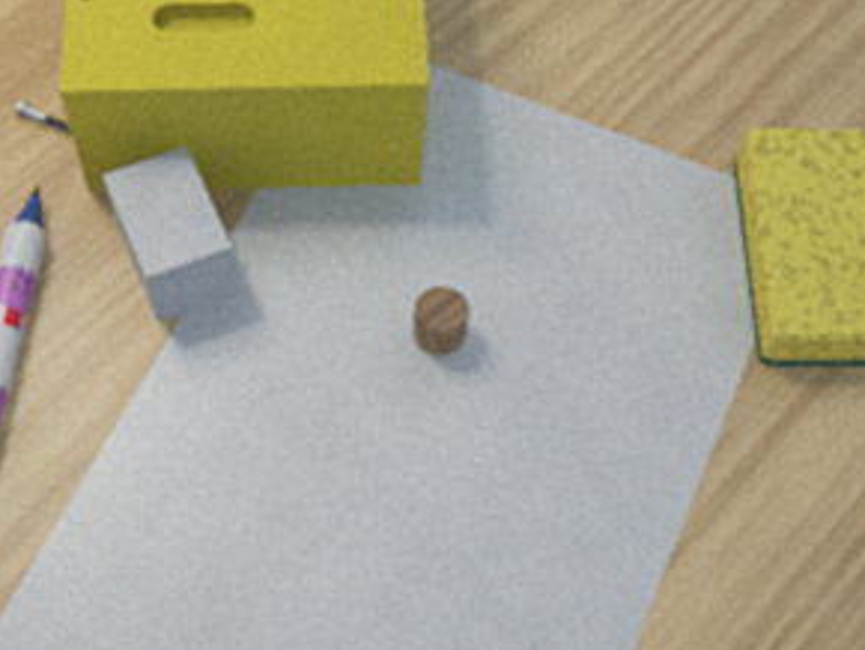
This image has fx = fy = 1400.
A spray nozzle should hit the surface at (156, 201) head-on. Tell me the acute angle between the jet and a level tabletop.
90°

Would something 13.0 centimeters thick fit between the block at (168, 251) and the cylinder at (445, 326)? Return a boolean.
False

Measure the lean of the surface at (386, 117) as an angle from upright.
0°

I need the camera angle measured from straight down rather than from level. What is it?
29°

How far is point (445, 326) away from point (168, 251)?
12.5 centimeters

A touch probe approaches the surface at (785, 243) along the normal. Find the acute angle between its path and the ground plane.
90°

